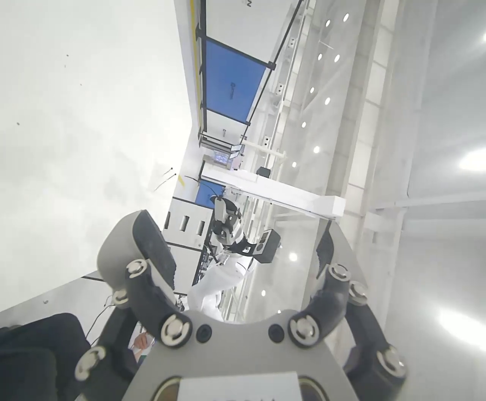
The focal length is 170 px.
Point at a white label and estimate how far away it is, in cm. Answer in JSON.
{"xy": [274, 386], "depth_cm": 4.7}
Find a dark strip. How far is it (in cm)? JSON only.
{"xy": [223, 114], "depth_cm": 333.2}
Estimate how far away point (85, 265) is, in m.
0.317
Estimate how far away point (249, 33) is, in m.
1.831
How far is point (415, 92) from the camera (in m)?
2.513
